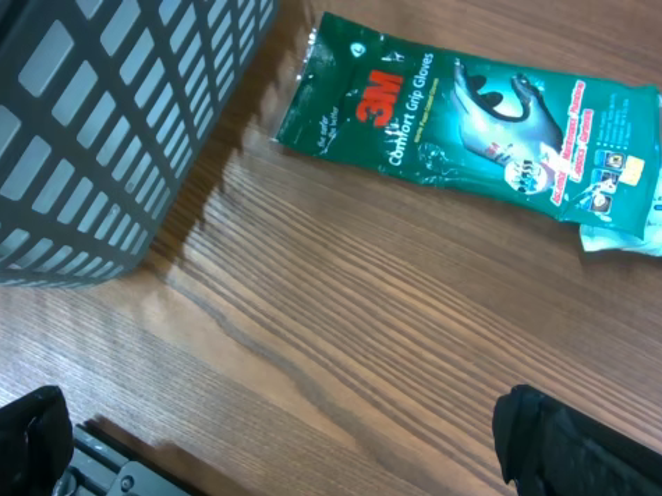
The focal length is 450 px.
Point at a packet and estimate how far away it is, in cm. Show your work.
Position in the image: (537, 138)
Endpoints: (298, 83), (660, 165)
Apparent span = √((660 - 298)² + (165 - 83)²) = 371 px
Real span ≈ 30.0 cm
Depth = focal length × real span / apparent span = 450 × 30.0 / 371 = 36.4 cm
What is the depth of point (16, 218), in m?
0.187
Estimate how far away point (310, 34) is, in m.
0.429
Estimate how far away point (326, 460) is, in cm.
34.9
